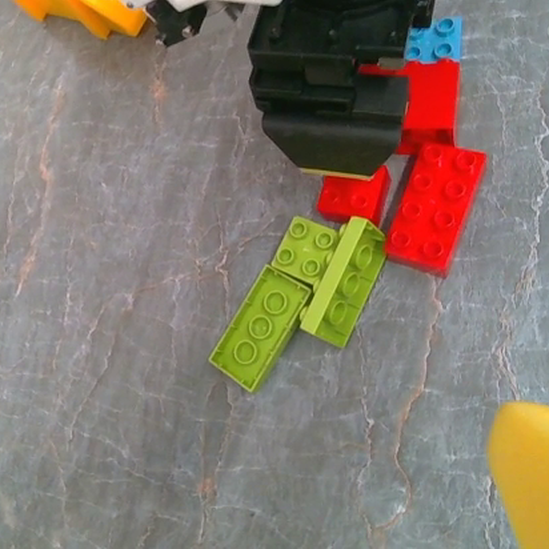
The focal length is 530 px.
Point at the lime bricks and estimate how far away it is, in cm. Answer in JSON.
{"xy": [301, 296], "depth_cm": 28.7}
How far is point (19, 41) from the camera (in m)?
0.49
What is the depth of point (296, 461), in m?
0.27
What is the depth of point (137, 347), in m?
0.33
